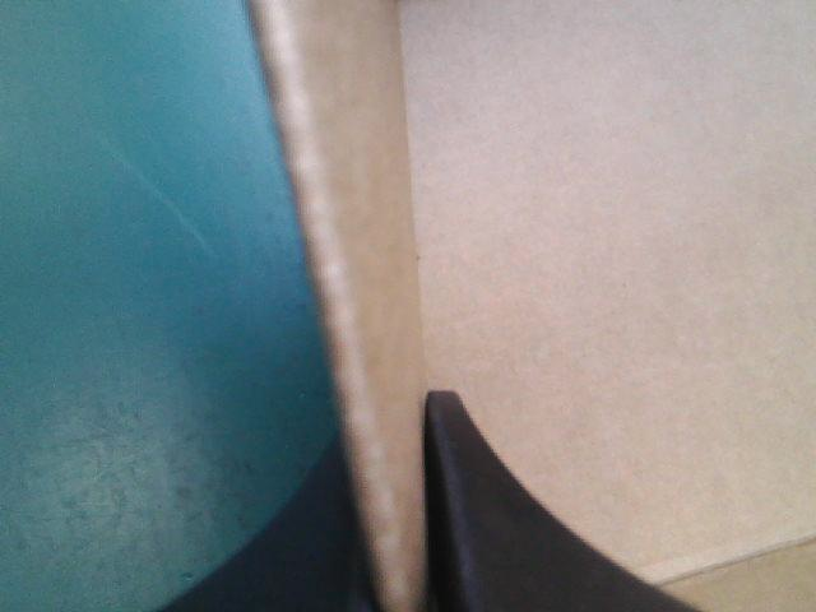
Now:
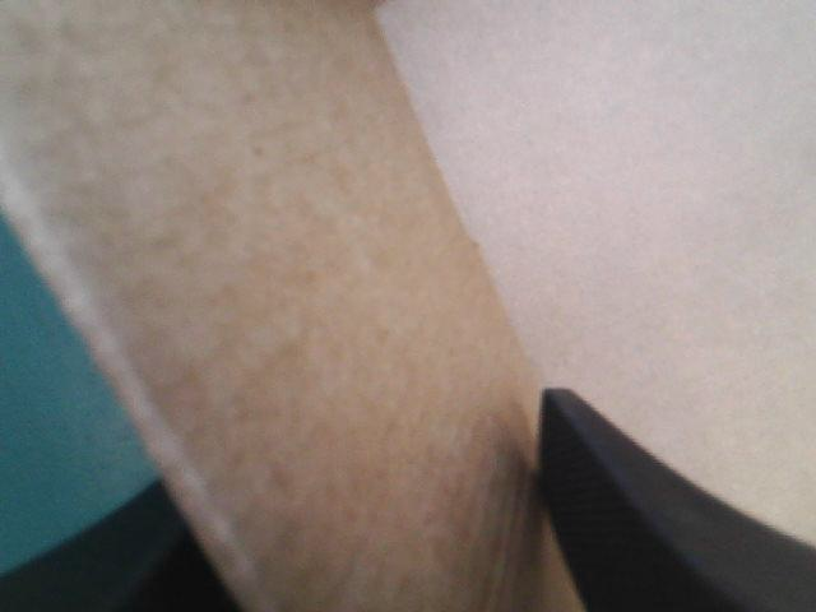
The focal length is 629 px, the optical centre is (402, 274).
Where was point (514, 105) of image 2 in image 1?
[442, 193]
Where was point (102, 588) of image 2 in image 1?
on the gripper
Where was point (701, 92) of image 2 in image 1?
[559, 193]
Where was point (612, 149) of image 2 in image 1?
[504, 225]
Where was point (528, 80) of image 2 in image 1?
[451, 178]
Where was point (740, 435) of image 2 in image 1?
[590, 426]
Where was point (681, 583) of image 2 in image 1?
on the gripper
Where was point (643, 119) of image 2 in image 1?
[523, 207]
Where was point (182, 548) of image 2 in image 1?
on the gripper
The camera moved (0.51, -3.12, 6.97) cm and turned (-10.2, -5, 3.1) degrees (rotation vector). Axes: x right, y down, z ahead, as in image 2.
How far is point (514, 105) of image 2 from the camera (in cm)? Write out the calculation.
Match in image 1: (442, 193)
Lens distortion: small
With the camera's turn undone = (442, 193) rotated by (10.2, 5, -3.1) degrees = (493, 70)
Shift in y = 70 − 105 = -35 px
Pixels from centre = 70 − 274 = -204 px
Depth = (focal length × move down − pixels from centre × move ahead) / shift = (629 × (-3.12) − (-204) × 6.97) / (-35) = (-1962.48 − (-1421.88)) / (-35) = -540.6 / (-35) = 15.4 cm
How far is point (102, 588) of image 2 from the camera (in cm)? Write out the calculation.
Match in image 1: it moves with the camera, so can't triangulate
Estimated depth ≈ 6.3 cm
